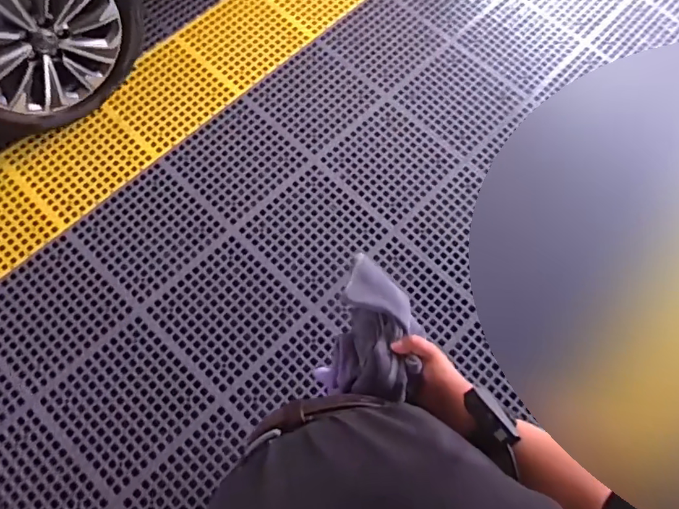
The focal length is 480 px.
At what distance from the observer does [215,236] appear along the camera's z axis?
1.504 m

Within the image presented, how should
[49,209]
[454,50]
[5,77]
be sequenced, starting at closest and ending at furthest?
[5,77]
[49,209]
[454,50]

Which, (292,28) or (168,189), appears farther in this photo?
(292,28)

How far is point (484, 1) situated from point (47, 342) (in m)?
1.818

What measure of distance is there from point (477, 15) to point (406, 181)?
2.244 feet

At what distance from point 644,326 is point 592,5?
111.7 centimetres

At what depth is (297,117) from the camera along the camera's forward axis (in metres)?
1.622

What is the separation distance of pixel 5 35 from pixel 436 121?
1.245m

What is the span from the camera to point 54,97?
1.447m

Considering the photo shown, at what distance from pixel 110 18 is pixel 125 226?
60.8 centimetres

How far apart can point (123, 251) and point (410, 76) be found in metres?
1.108

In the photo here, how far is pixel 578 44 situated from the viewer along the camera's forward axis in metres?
1.627

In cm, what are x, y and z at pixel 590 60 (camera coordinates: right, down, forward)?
(83.5, -64.4, 159.5)

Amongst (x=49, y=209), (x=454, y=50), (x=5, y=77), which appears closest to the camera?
(x=5, y=77)

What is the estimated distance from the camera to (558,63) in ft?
5.312

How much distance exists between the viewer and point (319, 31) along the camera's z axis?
1715 millimetres

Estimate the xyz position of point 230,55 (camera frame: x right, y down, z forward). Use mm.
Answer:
(-377, -691, 1669)

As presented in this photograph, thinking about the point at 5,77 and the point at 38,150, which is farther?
the point at 38,150

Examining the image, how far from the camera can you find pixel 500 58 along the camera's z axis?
5.456ft

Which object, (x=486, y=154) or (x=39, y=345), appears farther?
(x=486, y=154)

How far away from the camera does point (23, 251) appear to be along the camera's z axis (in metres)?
1.449

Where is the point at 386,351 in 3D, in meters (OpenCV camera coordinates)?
(0.059, 0.123, 0.608)

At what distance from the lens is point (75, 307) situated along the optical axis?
55.54 inches
